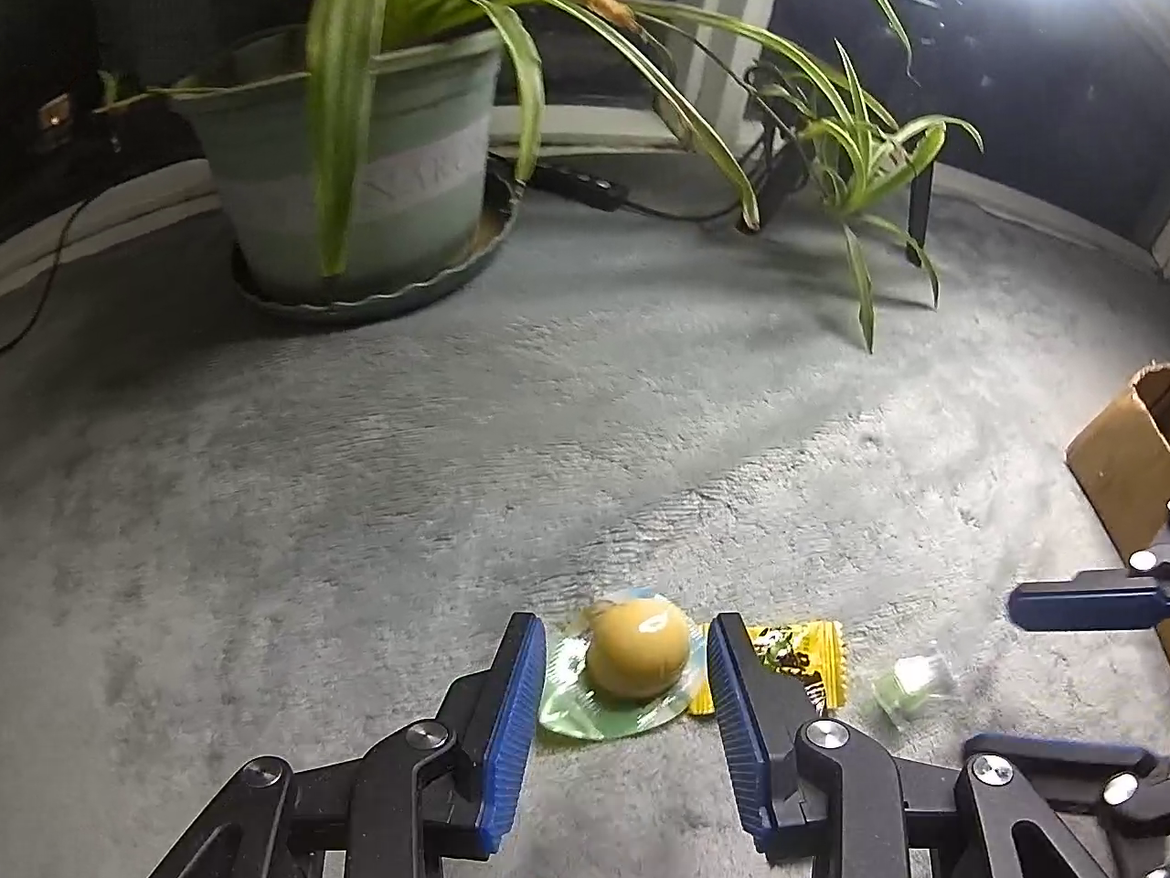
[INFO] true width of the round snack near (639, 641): 3 cm.
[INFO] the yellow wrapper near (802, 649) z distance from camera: 16 cm.
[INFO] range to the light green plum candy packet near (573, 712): 14 cm.
